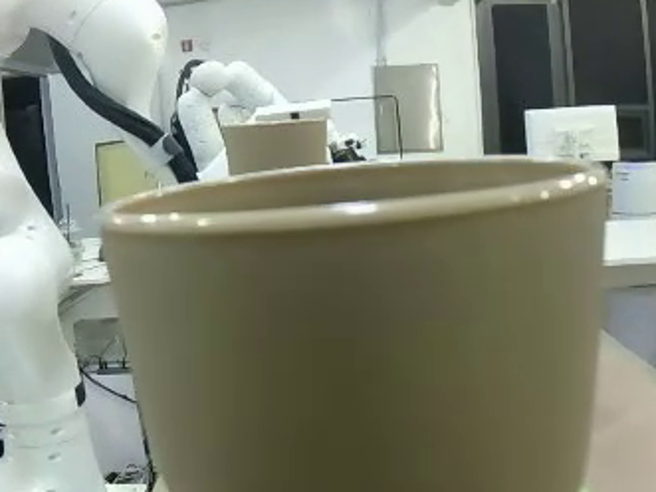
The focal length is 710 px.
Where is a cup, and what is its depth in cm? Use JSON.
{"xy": [359, 338], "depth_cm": 7.8}
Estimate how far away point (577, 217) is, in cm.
8.5
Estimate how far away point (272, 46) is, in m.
5.63
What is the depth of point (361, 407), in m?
0.08
